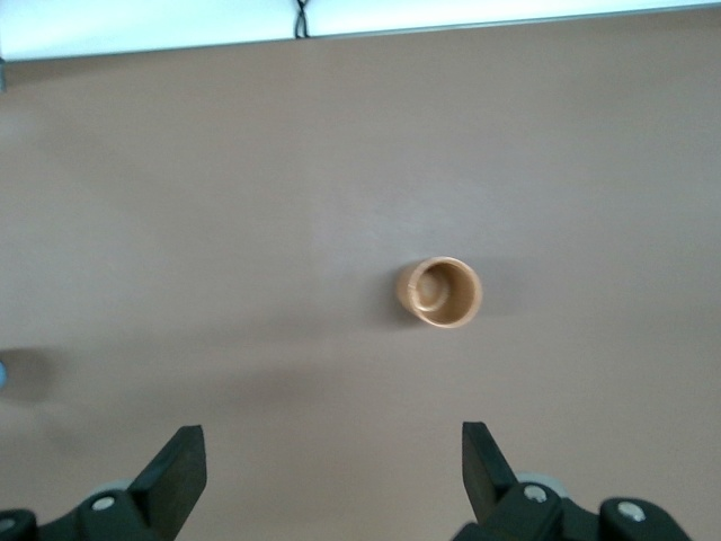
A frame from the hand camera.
**From the camera, how far is the point at (352, 442)? Roughly is fine.**
Approx. 63 cm.

**How far back from the lens is the point at (21, 411)? Roughly is fine.**
Approx. 61 cm.

**Looking from the camera, how much further away is the point at (63, 513) than the point at (195, 438)? Roughly is fine.**
Approx. 47 cm.

**Camera-to-point at (196, 65) range? Roughly is fine.**
Approx. 61 cm.

**From where this photo was taken, how far away is the point at (419, 425)? Roughly is fine.**
Approx. 63 cm.

**what is distance of the point at (353, 324) to the camera
Roughly is fine.**
Approx. 63 cm.

**Estimate the distance that separates the point at (195, 438) and the point at (419, 425). Roughly is fine.**
Approx. 54 cm.

